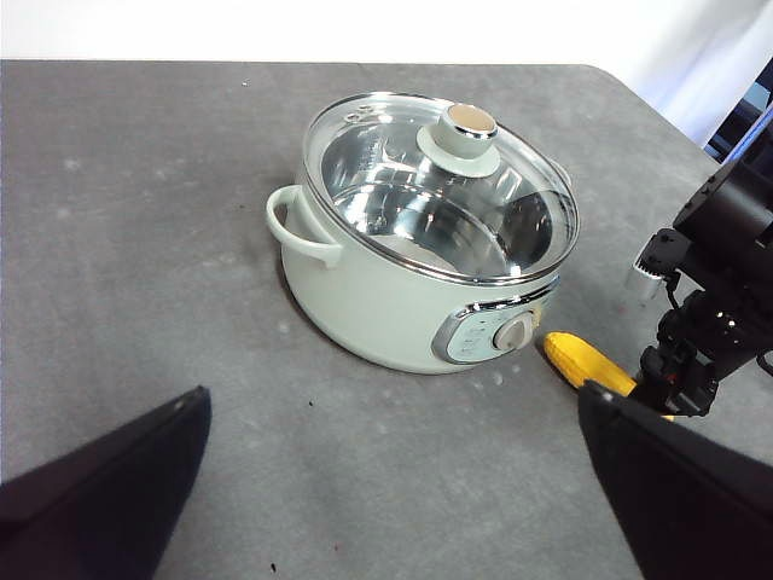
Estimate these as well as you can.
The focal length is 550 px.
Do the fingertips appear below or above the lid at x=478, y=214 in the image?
below
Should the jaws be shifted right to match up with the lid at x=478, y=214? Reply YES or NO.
YES
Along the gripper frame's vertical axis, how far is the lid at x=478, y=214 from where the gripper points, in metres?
0.051 down
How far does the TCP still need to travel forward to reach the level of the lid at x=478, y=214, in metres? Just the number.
0.438
